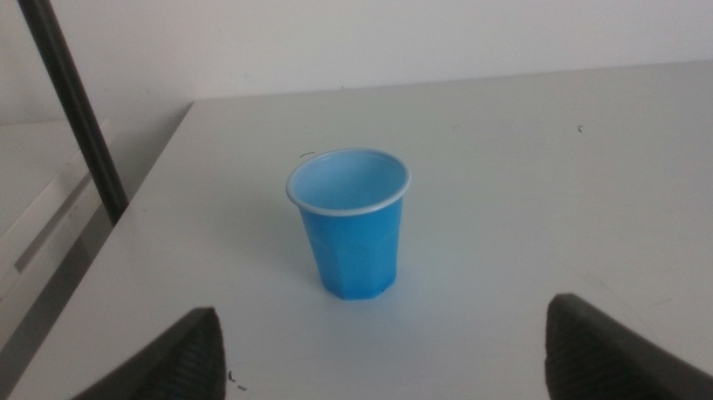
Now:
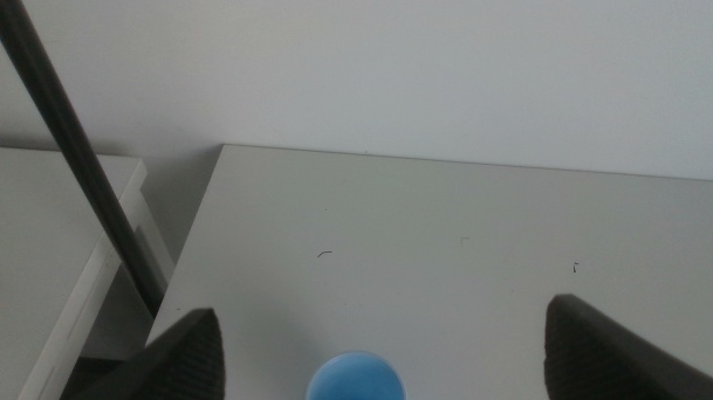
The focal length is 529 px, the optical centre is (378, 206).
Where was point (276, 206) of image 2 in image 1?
[251, 132]
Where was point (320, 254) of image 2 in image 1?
[300, 156]
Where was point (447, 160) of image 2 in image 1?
[426, 83]
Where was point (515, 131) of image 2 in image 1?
[487, 31]
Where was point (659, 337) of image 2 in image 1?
[686, 162]
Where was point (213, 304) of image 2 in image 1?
[184, 203]
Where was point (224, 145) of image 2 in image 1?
[194, 102]
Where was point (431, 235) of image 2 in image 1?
[418, 129]
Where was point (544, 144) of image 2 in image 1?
[520, 43]
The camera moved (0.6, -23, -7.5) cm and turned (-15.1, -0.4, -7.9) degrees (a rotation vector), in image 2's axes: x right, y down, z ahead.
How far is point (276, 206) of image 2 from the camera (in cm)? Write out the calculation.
Match in image 1: (251, 132)
Lens distortion: small
Corrected for the turn = (251, 132) rotated by (15.1, 0.4, 7.9) degrees = (267, -37)
Parallax in y = -37 - 206 = -243 px
Pixels from centre = -37 - 206 = -243 px
Depth = (focal length * move down - pixels from centre * move ahead) / parallax = (529 * (-23) - (-243) * (-7.5)) / (-243) = (-12167 - 1822.5) / (-243) = -13989.5 / (-243) = 57.6 cm
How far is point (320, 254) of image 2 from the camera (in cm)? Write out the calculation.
Match in image 1: (300, 156)
Lens distortion: small
Corrected for the turn = (300, 156) rotated by (15.1, 0.4, 7.9) degrees = (317, -2)
Parallax in y = -2 - 254 = -256 px
Pixels from centre = -2 - 206 = -208 px
Depth = (focal length * move down - pixels from centre * move ahead) / parallax = (529 * (-23) - (-208) * (-7.5)) / (-256) = (-12167 - 1560) / (-256) = -13727 / (-256) = 53.6 cm
